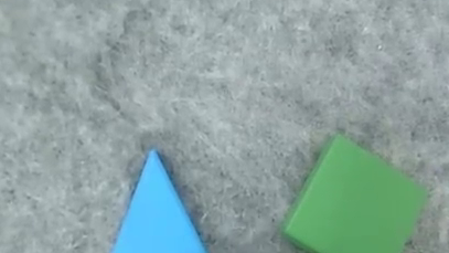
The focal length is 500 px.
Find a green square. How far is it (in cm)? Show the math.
Location: (357, 210)
Edges: (306, 183), (405, 240)
Apparent size = √((405 − 306)² + (240 − 183)²) = 114 px
Real size ≈ 3.6 cm
Distance from the camera = focal length × real size / apparent size = 500 × 3.6 / 114 = 15.8 cm
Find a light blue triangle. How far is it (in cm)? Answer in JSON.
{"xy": [154, 234], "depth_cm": 13.7}
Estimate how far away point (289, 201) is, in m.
0.16
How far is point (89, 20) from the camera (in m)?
0.15
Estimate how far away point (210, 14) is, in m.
0.16
